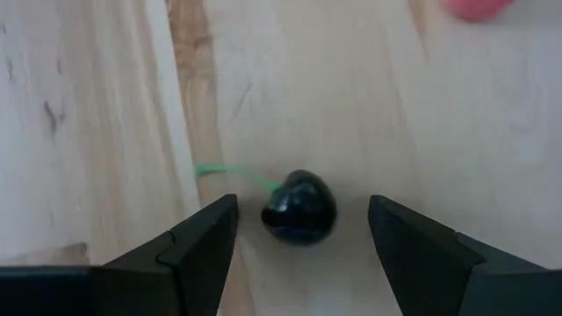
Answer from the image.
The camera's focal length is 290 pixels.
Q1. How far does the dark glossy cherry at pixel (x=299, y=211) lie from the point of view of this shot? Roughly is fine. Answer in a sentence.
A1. Seen from the camera, the dark glossy cherry at pixel (x=299, y=211) lies at a depth of 0.10m.

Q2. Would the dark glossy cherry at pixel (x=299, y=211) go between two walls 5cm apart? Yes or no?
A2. Yes

